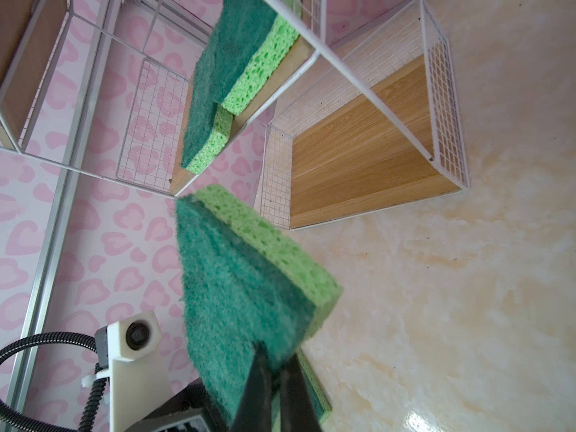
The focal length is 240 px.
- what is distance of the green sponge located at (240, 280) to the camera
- Around 3.5 inches
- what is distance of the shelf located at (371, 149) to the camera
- Around 14.8 inches
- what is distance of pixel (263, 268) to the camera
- Around 3.2 inches
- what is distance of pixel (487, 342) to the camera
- Around 9.7 inches
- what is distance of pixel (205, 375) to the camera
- Around 5.3 inches
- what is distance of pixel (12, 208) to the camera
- Around 16.9 inches
